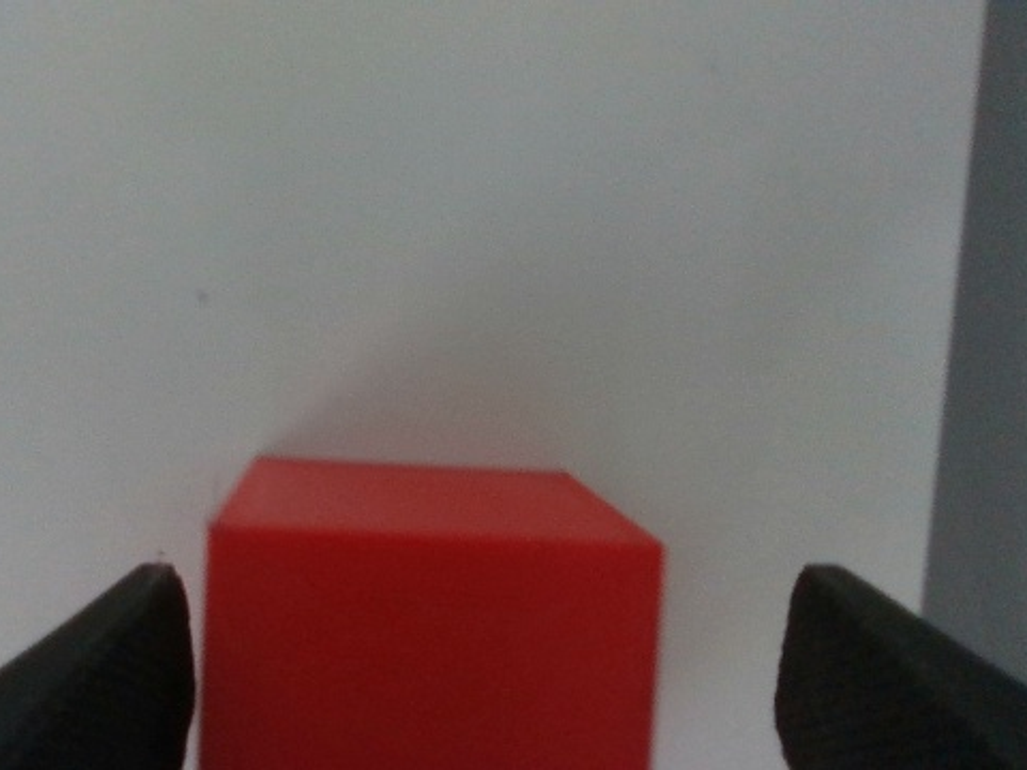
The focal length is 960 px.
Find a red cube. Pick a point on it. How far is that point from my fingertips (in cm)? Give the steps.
Where the fingertips would meet: pixel (479, 650), depth: about 11.9 cm
Red cube: pixel (435, 632), depth: about 11.1 cm
Ahead = object depth - fingertip depth = 11.1 - 11.9 = -0.8 cm
Right of the fingertips: about -0.6 cm
Down from the fingertips: about -0.4 cm
Straight-line distance = sqrt(ahead^2 + right^2 + down^2) = sqrt((-0.8)^2 + (-0.6)^2 + (-0.4)^2) = 1.1 cm
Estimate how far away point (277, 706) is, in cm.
11.0
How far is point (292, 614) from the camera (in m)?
0.11
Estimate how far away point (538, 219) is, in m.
0.16
